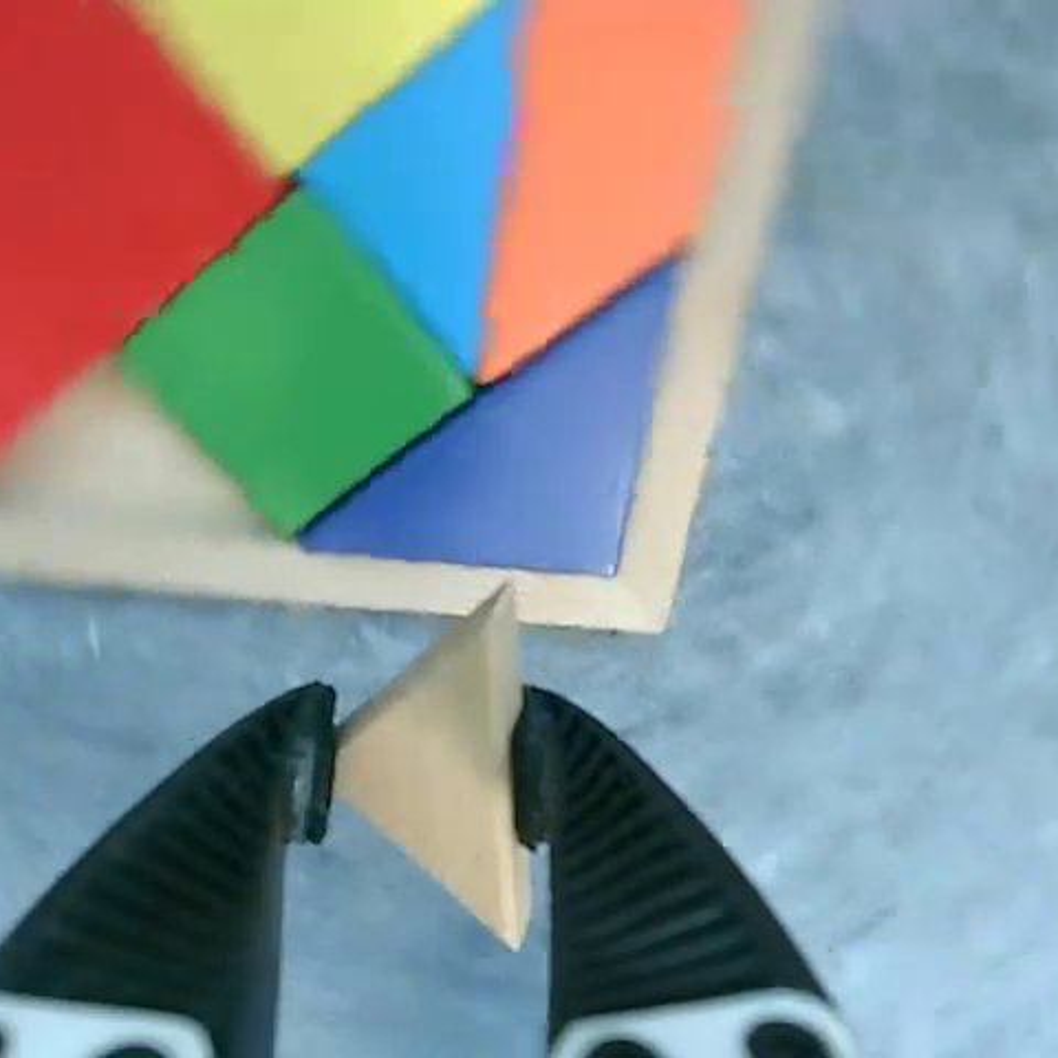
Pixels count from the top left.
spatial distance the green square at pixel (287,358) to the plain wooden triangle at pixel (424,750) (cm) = 5.5
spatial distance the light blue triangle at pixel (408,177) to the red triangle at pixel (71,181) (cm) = 4.2
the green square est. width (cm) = 3.5
